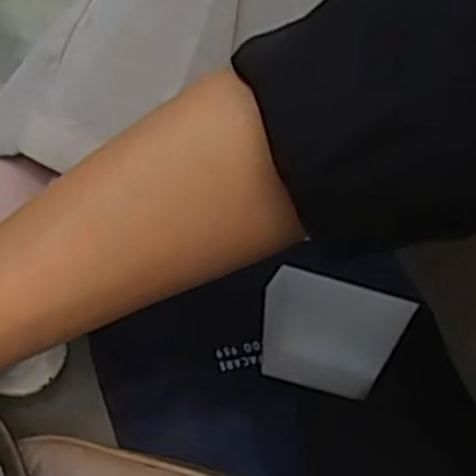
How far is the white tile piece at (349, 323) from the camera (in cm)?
49.5
